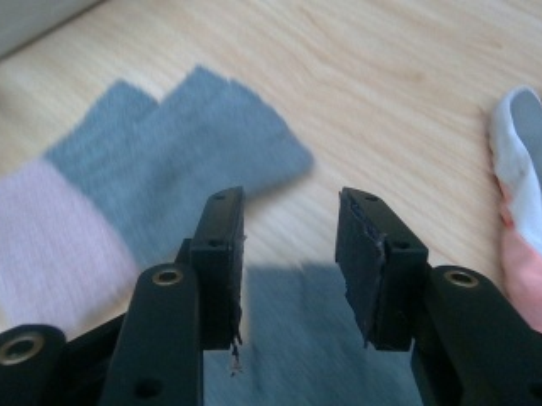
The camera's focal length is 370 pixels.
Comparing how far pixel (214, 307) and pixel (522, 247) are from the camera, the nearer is pixel (214, 307).
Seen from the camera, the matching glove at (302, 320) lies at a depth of 15.3 centimeters.
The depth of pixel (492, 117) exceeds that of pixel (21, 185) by 4.3 centimeters.
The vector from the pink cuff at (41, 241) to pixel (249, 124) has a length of 11.2 centimeters.
